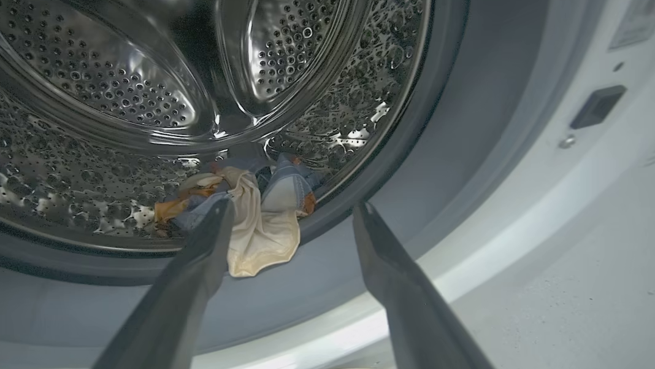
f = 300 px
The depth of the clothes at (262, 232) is 27.6 centimetres.
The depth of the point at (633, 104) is 15.6 centimetres.
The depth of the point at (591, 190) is 19.8 centimetres.
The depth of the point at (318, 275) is 25.6 centimetres.
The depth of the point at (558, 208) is 21.5 centimetres.
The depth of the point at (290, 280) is 26.1 centimetres.
